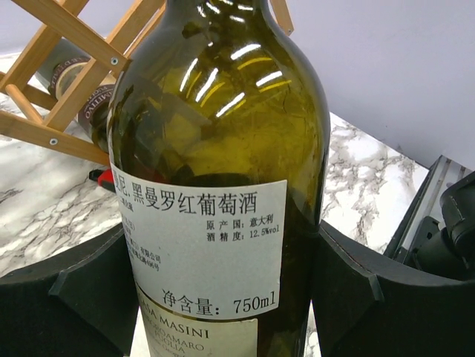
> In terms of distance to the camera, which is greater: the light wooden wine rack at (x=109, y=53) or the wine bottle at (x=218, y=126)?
The light wooden wine rack.
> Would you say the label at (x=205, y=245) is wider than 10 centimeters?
No.
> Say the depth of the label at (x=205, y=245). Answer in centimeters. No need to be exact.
8 centimeters.
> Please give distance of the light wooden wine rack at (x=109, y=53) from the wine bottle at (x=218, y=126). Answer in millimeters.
268 millimeters.
